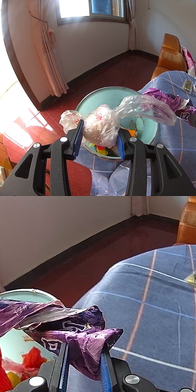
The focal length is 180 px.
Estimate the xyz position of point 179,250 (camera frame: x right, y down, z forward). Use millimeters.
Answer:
(199, -105, 402)

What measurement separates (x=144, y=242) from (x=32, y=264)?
1.27 meters

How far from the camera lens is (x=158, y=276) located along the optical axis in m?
0.33

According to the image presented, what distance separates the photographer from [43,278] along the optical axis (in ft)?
4.80

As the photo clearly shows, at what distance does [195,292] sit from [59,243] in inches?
54.56

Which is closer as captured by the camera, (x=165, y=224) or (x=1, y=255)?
(x=1, y=255)

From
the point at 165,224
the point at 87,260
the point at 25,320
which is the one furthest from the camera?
the point at 165,224

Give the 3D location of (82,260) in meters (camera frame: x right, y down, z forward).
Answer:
(-0.144, -0.319, 1.689)

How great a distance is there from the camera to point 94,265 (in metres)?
1.61

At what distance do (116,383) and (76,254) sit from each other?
1.72 metres

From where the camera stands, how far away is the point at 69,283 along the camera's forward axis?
55.38 inches

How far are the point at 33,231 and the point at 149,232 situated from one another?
1.55m

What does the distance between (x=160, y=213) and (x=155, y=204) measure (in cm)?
15.7

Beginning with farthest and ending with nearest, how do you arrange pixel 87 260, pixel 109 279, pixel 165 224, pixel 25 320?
pixel 165 224 → pixel 87 260 → pixel 109 279 → pixel 25 320

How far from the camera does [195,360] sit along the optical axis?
19.6cm

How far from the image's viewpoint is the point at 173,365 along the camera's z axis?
0.19m

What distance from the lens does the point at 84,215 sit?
162.8 centimetres

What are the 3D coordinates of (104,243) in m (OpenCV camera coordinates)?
(0.084, -0.566, 1.974)

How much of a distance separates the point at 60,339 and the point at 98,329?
0.03m

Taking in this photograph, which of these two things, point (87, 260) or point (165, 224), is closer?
point (87, 260)

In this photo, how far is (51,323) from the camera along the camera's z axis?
0.13 metres

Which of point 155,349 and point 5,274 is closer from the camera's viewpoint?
point 155,349

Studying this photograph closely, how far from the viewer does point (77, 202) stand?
4.877ft
